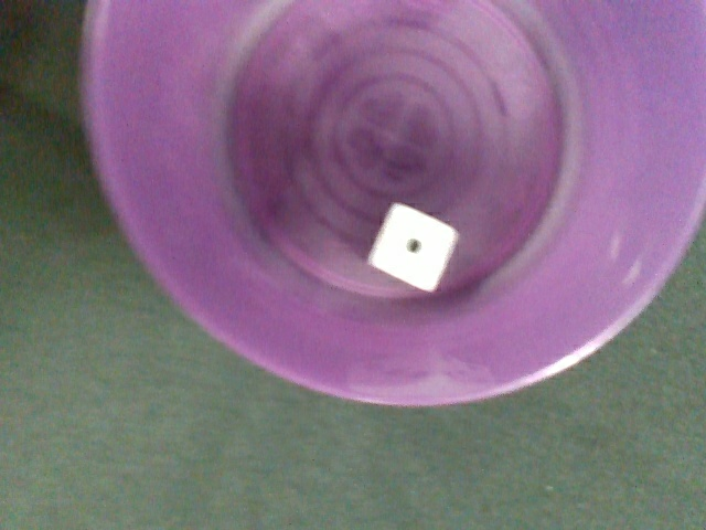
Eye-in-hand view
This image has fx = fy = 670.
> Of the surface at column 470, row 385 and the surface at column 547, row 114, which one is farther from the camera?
The farther one is the surface at column 547, row 114.
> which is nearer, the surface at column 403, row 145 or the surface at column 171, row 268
The nearer one is the surface at column 171, row 268.
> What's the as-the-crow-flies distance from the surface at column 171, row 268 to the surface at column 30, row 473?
Looks like 8.5 cm.
